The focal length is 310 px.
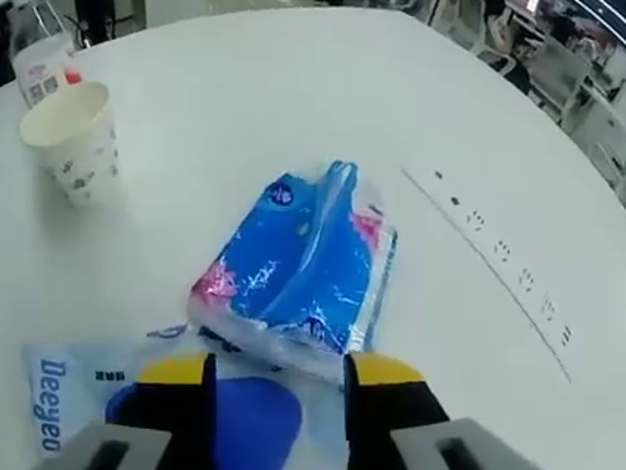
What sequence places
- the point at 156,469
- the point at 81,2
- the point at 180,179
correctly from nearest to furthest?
the point at 156,469, the point at 180,179, the point at 81,2

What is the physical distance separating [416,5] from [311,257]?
3.207 m

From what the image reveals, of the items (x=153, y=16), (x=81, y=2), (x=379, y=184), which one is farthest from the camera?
(x=153, y=16)

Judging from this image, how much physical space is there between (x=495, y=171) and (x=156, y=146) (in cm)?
39.1

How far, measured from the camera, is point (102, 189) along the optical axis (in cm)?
19.3

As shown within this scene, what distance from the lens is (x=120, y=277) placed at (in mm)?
179

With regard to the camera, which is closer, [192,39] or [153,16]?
[192,39]

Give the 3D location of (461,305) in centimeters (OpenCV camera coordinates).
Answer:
(12.2, 5.8, 22.9)

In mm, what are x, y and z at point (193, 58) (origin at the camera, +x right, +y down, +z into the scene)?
(-156, -239, 348)

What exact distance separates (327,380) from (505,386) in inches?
6.24

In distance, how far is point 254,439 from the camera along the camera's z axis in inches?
5.43

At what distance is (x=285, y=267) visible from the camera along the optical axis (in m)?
0.181

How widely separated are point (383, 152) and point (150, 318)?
0.261 metres

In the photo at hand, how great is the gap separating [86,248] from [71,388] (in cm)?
10.4

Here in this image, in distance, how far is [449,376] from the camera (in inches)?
7.65

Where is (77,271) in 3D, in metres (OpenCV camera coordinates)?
(-0.164, 0.028, 0.171)

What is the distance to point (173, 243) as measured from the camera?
20.3 centimetres

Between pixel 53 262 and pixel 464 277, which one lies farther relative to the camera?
pixel 464 277

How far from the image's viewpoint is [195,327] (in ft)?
0.561

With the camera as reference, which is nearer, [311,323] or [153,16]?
[311,323]

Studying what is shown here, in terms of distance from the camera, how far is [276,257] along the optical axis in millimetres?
193

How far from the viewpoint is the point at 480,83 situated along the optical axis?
52.9 centimetres

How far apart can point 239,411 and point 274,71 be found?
0.372 metres
